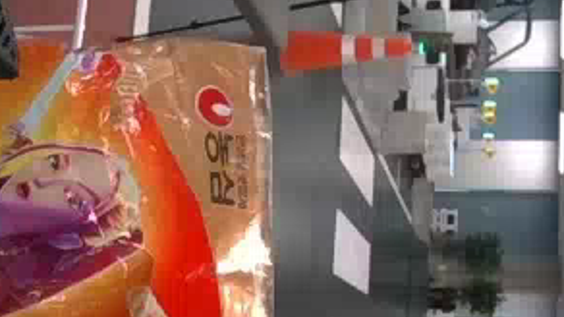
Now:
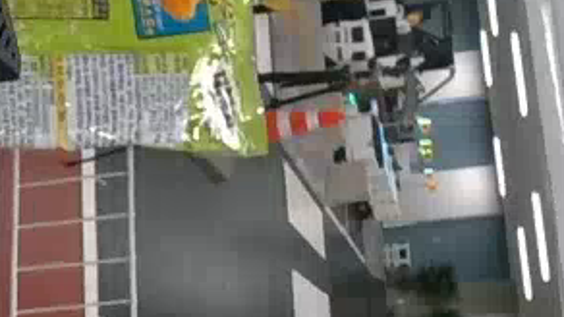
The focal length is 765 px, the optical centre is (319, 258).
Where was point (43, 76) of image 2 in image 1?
out of view
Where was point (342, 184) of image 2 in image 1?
[399, 134]
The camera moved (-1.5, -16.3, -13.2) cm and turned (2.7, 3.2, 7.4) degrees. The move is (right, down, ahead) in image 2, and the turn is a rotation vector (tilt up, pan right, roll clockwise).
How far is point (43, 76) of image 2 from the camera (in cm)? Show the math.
Match in image 1: out of view, so can't triangulate
Estimated depth ~ 39.5 cm
